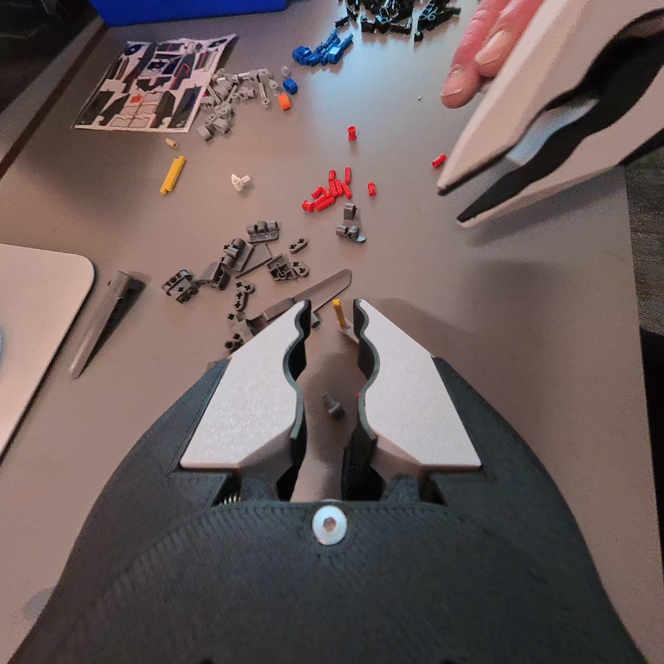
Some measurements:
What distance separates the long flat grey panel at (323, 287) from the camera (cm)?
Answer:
20 cm
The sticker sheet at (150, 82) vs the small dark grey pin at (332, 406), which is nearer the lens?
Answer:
The small dark grey pin
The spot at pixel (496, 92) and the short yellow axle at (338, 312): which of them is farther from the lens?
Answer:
The short yellow axle at (338, 312)
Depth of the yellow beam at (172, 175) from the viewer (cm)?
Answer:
26 cm
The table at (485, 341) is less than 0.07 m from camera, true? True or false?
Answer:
False
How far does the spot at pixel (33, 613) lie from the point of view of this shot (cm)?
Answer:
16 cm
